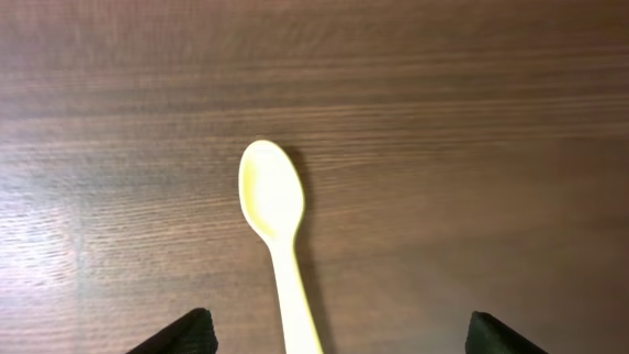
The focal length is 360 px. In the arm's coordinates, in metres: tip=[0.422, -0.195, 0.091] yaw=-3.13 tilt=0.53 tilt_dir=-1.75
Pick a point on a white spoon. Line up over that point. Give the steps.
White spoon: at (271, 196)
Spot straight below the gripper: (320, 276)
Offset right in the picture: about -0.027 m
Offset up in the picture: about 0.043 m
Picture right, in the arm's axes = (cos(yaw), sin(yaw)) = (cos(-3.13), sin(-3.13)) = (-1.000, -0.012)
Picture up, in the arm's axes = (-sin(yaw), cos(yaw)) = (0.012, -1.000)
Move = offset right * picture right + offset up * picture up = -0.027 * (-1.000, -0.012) + 0.043 * (0.012, -1.000) = (0.028, -0.043) m
Target = tip + move = (0.422, -0.195) + (0.028, -0.043) = (0.450, -0.238) m
Length of the move = sqrt(0.028^2 + (-0.043)^2) = 0.051 m
Lined up before the move (within 0.02 m)? 0.051 >= 0.02, so no
